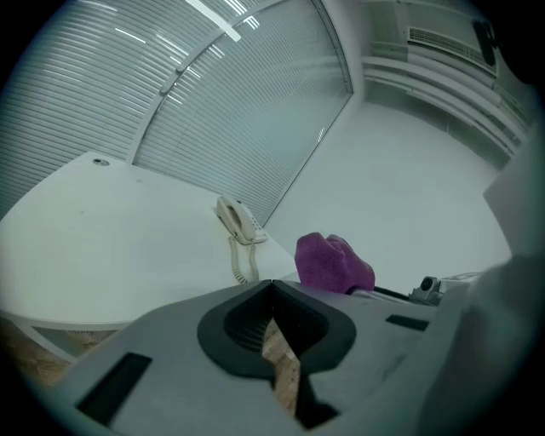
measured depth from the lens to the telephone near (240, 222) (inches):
17.5
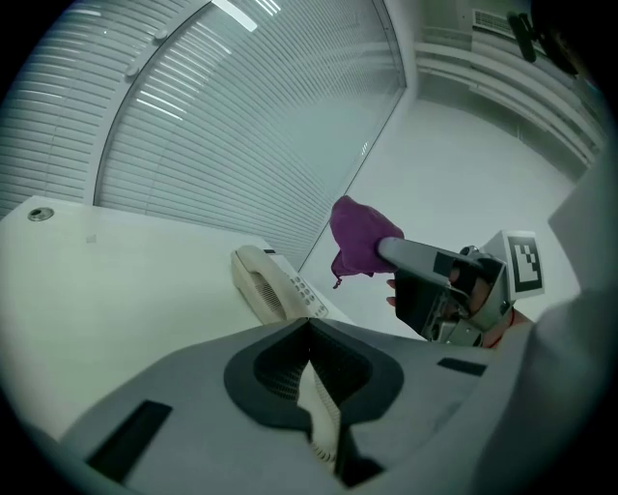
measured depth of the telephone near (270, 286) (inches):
9.7
